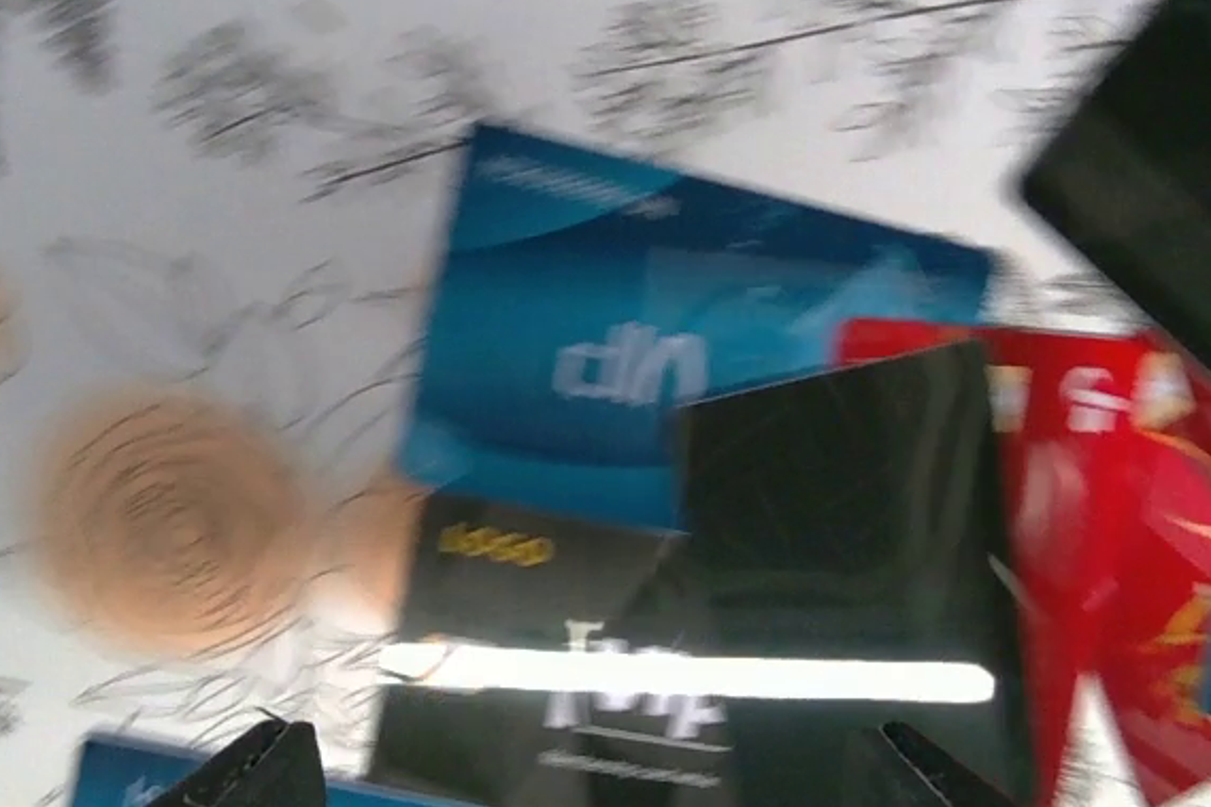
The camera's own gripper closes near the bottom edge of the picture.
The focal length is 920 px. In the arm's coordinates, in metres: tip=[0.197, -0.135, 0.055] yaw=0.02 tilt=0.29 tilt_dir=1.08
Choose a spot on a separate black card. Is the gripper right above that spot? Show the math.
Separate black card: pixel (533, 580)
Spot straight below the gripper: (542, 601)
Error right in the image ≈ -0.002 m
Error up in the image ≈ 0.004 m
Image right, in the arm's axes = (cos(yaw), sin(yaw)) = (cos(0.02), sin(0.02)) = (1.000, 0.020)
Image up, in the arm's axes = (-sin(yaw), cos(yaw)) = (-0.020, 1.000)
Move = error right × image right + error up × image up = -0.002 × (1.000, 0.020) + 0.004 × (-0.020, 1.000) = (-0.002, 0.004) m
New position = tip + move = (0.197, -0.135) + (-0.002, 0.004) = (0.195, -0.131) m
Length of the move = √((-0.002)² + 0.004²) = 0.004 m
Lined up (within 0.02 m)? 0.004 < 0.02, so yes
